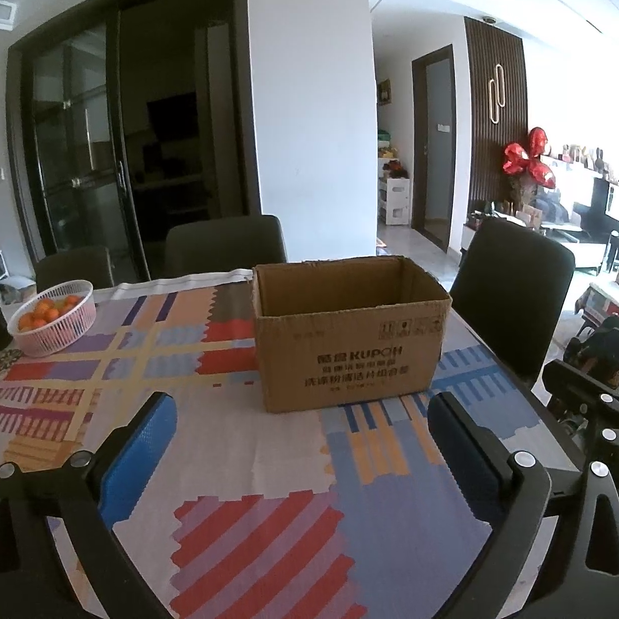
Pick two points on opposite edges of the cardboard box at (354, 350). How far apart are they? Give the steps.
Physical size: about 20.4 cm
Edges: (347, 259), (359, 402)
Size in pixels = sqrt((359 - 347)^2 + (402 - 259)^2) = 144 px
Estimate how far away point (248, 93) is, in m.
1.17
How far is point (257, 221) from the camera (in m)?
0.90
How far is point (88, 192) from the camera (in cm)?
139.7
